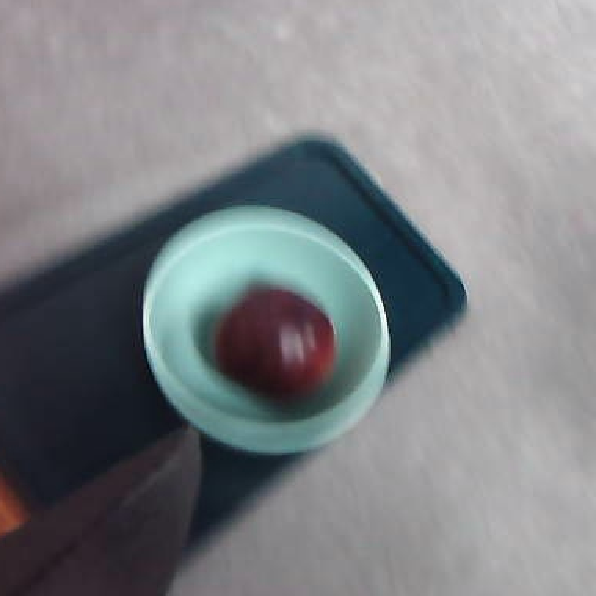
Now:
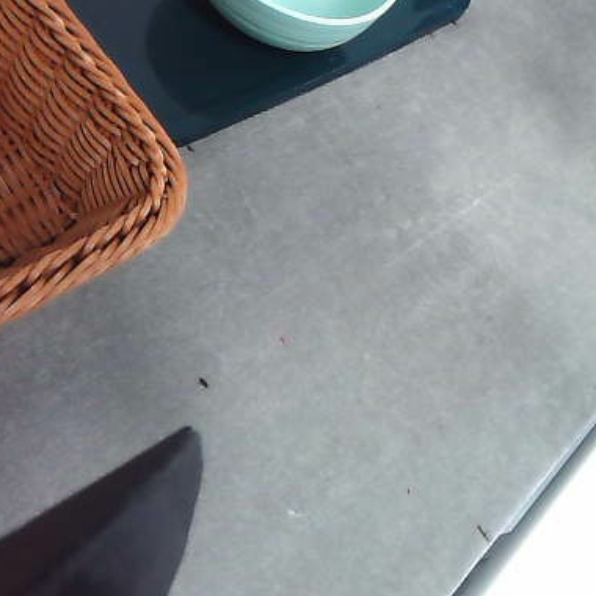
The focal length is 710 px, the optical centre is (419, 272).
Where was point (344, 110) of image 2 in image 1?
[339, 482]
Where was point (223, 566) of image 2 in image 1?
out of view
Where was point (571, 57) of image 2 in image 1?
[581, 337]
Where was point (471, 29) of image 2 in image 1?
[470, 333]
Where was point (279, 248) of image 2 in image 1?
out of view
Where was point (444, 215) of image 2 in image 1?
[459, 591]
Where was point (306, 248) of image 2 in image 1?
out of view
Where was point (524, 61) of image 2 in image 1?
[531, 359]
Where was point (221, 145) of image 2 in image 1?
[203, 573]
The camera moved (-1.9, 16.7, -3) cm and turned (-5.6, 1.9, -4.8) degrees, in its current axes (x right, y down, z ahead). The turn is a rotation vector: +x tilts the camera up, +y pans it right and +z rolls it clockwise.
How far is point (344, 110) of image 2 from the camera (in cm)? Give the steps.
Same point in image 1: (339, 482)
Lens distortion: small
Without the rotation = (339, 482) rotated by (5.6, -1.9, 4.8) degrees = (303, 401)
Parallax in y = 401 - 110 = 291 px
Pixels from centre = 401 - 272 = 129 px
Depth = (focal length * move down - pixels from centre * move ahead) / parallax = (710 * 16.7 - 129 * (-3)) / 291 = (11857 - (-387)) / 291 = 12244 / 291 = 42.1 cm
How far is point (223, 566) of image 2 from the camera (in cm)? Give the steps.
Same point in image 1: out of view, so can't triangulate
Depth ≈ 30.4 cm
